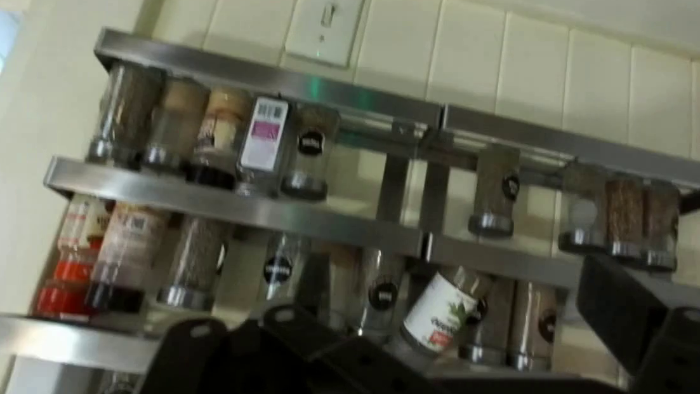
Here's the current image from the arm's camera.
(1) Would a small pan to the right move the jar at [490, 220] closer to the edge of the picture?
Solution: no
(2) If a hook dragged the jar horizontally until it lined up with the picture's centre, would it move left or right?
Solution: left
